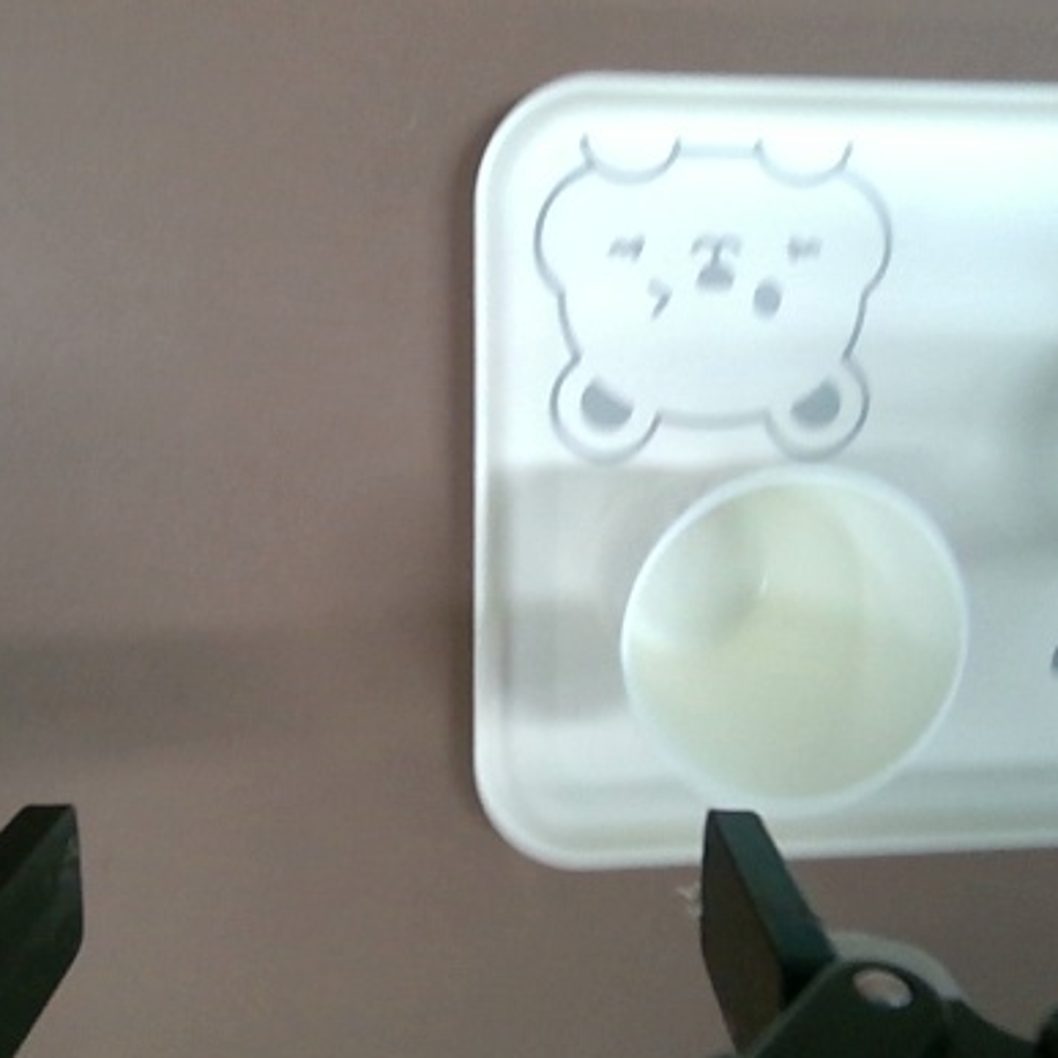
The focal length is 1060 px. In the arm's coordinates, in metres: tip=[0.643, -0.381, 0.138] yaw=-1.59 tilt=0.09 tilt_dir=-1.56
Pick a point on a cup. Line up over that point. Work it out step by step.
Cup: at (796, 616)
Going straight down, the gripper lands at: (380, 641)
Error right in the image ≈ 0.122 m
Error up in the image ≈ 0.004 m
Image right, in the arm's axes = (cos(yaw), sin(yaw)) = (cos(-1.59), sin(-1.59)) = (-0.019, -1.000)
Image up, in the arm's axes = (-sin(yaw), cos(yaw)) = (1.000, -0.019)
Move = error right · image right + error up · image up = 0.122 · (-0.019, -1.000) + 0.004 · (1.000, -0.019) = (0.002, -0.122) m
Target = tip + move = (0.643, -0.381) + (0.002, -0.122) = (0.645, -0.503) m
Distance to move = √(0.002² + (-0.122)²) = 0.122 m
Already lined up (within 0.02 m)? 0.122 ≥ 0.02, so no
